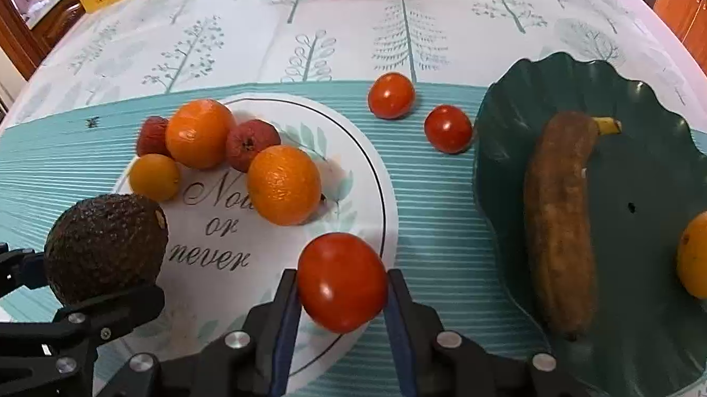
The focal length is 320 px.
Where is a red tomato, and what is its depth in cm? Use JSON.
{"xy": [343, 280], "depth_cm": 10.3}
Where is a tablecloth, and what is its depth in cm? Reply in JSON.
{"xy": [340, 31], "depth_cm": 25.8}
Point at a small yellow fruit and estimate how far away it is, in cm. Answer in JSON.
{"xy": [155, 177], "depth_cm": 16.9}
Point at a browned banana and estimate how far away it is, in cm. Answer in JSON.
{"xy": [559, 221], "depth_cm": 11.6}
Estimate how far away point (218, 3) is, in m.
0.32
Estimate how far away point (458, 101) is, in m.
0.20
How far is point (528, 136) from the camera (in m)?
0.17
